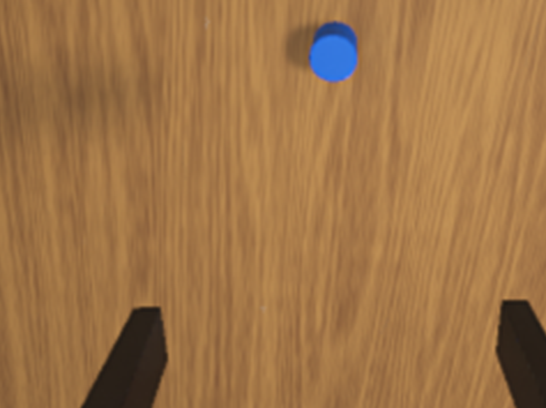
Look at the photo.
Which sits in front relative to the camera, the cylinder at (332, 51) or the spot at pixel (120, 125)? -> cylinder at (332, 51)
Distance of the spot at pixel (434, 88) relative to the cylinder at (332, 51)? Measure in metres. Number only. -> 0.082
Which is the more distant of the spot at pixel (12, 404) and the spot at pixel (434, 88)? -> spot at pixel (12, 404)
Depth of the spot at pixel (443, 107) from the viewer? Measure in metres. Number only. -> 0.418
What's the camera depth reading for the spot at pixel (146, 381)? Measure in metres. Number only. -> 0.139
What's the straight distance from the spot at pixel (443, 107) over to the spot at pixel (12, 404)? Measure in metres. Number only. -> 0.436
